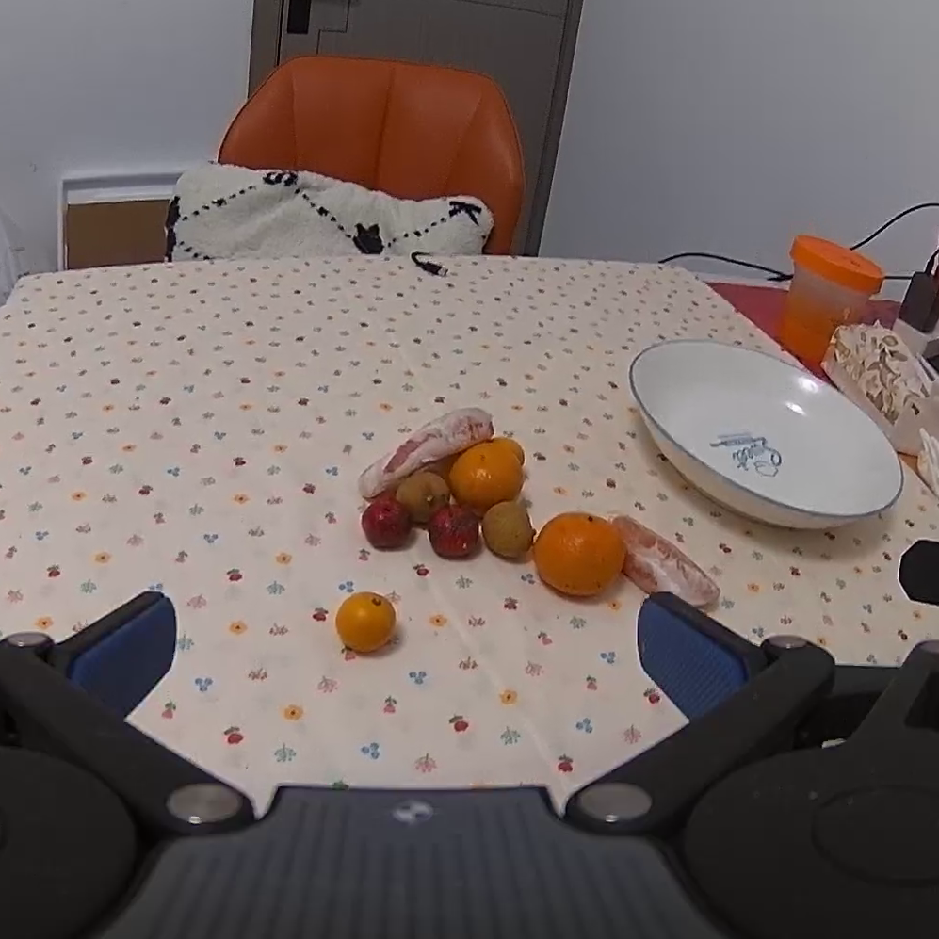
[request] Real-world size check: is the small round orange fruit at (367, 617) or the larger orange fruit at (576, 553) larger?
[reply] the larger orange fruit
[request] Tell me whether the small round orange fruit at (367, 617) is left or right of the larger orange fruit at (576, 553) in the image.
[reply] left
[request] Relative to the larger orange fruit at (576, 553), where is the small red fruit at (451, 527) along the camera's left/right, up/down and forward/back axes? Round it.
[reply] 6 cm left; 1 cm up; 2 cm forward
